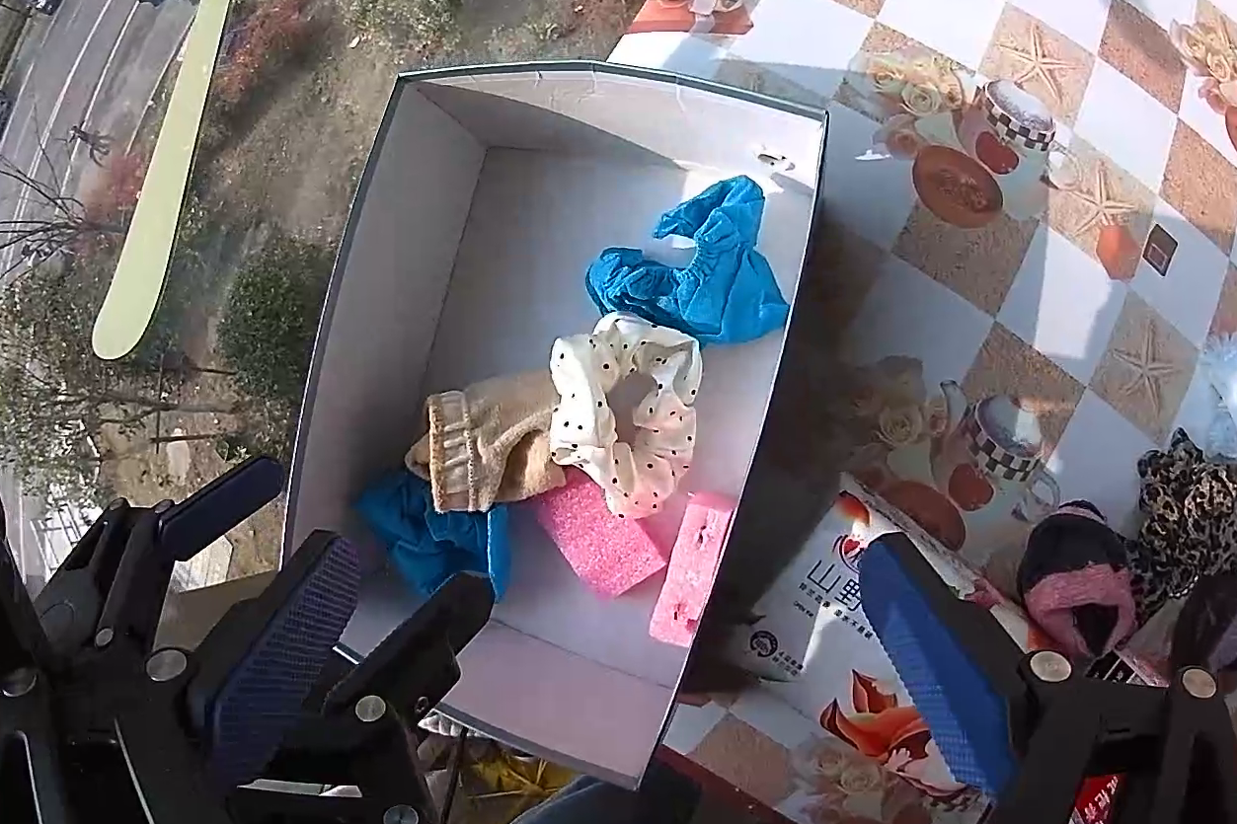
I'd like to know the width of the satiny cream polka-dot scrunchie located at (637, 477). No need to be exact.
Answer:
The breadth of the satiny cream polka-dot scrunchie located at (637, 477) is about 3 in.
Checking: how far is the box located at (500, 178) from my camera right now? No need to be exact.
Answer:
The camera is separated from the box located at (500, 178) by 14 in.
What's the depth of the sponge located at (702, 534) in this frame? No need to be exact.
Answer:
The depth of the sponge located at (702, 534) is 10 in.
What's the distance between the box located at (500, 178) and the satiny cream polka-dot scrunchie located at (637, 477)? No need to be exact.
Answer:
The 3D distance between the box located at (500, 178) and the satiny cream polka-dot scrunchie located at (637, 477) comes to 8 in.
